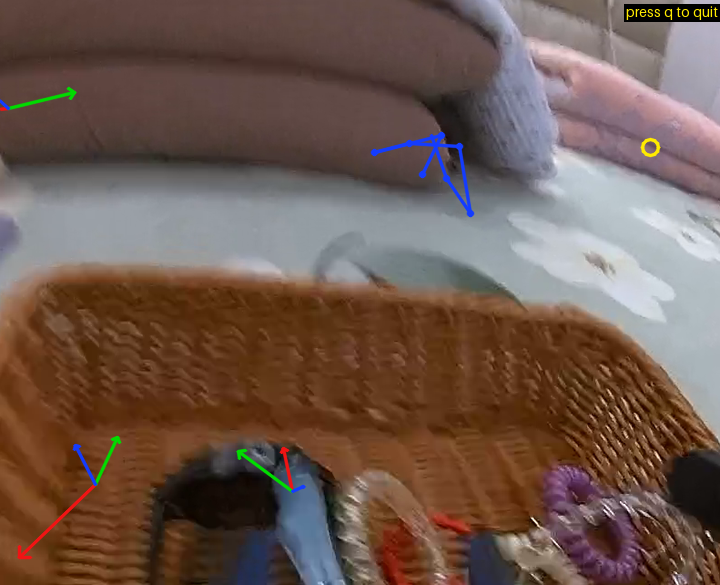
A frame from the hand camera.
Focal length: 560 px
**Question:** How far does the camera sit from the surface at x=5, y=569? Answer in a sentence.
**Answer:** The distance from the camera to the surface at x=5, y=569 is 5 inches.

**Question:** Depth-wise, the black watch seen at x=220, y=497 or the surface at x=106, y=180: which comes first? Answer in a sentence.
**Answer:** Of the two, the black watch seen at x=220, y=497 and the surface at x=106, y=180, the one nearest the camera is the black watch seen at x=220, y=497.

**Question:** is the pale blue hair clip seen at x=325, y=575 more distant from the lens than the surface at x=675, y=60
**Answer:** No

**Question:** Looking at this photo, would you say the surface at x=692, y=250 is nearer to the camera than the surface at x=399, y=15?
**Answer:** No

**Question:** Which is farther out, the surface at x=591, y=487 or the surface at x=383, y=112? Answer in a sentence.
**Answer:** Measured from the camera, the farther of the surface at x=591, y=487 and the surface at x=383, y=112 is the surface at x=383, y=112.

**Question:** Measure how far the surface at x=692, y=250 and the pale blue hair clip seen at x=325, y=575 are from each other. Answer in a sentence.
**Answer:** Between the surface at x=692, y=250 and the pale blue hair clip seen at x=325, y=575, the distance is 32 inches.

